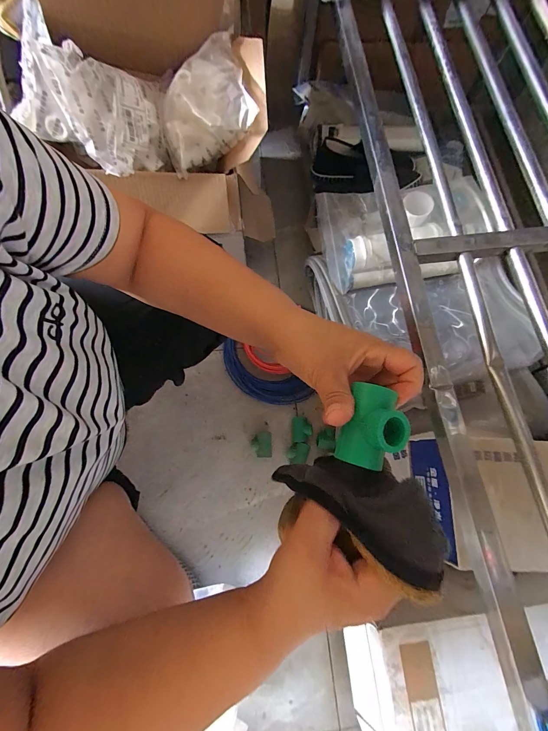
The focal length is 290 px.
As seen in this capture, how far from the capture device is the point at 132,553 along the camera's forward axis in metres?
0.317

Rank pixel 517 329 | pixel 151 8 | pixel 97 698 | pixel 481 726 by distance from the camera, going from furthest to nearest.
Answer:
pixel 517 329
pixel 151 8
pixel 481 726
pixel 97 698

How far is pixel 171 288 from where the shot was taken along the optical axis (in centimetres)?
30.3

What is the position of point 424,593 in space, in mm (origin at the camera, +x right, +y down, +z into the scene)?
(81, 122, 157)

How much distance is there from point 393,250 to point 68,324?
1.297ft

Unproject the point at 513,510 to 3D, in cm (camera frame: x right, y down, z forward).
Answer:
(34.4, 20.9, 41.9)

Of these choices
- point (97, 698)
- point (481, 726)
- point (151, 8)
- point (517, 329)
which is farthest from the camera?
point (517, 329)

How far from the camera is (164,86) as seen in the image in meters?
0.523

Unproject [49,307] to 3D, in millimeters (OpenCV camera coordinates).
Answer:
(-166, -43, 215)

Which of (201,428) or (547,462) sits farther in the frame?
(201,428)

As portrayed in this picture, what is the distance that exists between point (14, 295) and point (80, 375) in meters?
0.078

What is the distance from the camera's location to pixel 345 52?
49.3cm

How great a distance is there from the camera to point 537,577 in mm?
397

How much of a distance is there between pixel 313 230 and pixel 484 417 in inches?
22.60

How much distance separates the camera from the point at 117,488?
417 millimetres

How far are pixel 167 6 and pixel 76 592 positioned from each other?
73.9 centimetres

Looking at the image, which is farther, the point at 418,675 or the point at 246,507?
the point at 246,507

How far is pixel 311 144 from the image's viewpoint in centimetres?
85.5

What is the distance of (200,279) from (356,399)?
0.188 m

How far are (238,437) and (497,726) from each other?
56.1cm

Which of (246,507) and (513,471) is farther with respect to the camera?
(246,507)

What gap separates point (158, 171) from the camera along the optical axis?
1.661ft

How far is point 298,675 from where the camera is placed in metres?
0.584
